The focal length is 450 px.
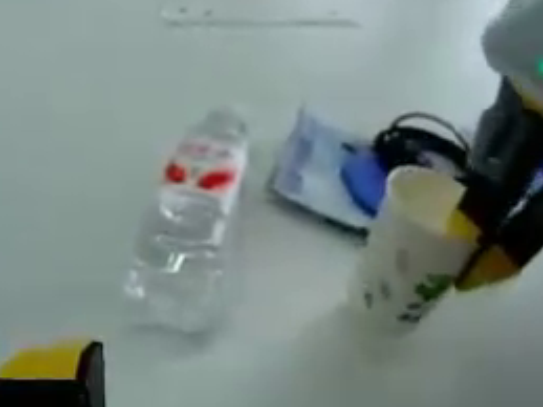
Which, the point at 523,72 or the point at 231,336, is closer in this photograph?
the point at 523,72

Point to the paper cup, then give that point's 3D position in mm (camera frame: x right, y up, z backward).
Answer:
[411,248], at (70, -24, -215)

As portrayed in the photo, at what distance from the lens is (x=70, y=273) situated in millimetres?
264

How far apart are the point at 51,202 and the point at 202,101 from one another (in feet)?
0.58

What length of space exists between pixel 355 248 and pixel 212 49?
0.951 feet

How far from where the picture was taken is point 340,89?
478mm

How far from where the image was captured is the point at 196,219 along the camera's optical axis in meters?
0.25

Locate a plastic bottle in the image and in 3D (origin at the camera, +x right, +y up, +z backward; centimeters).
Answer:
(187, 221), at (-4.7, -1.0, -24.6)

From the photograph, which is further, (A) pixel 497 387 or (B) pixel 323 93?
(B) pixel 323 93

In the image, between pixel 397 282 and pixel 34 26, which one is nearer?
pixel 397 282

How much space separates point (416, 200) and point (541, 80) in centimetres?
14.0

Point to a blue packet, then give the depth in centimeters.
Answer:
(315, 166), 36.3 centimeters

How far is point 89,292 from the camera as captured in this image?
0.26 meters

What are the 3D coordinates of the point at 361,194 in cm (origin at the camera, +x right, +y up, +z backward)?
(7.2, 0.7, -34.9)

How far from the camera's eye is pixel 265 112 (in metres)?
0.42

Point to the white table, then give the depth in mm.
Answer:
(15, 59), 398 mm

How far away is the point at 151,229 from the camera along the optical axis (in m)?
0.24

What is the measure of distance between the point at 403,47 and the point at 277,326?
0.48 meters

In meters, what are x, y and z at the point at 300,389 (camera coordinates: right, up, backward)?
(0.015, -0.109, -0.245)

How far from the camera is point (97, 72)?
16.19 inches

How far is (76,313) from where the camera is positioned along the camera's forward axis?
0.811 feet
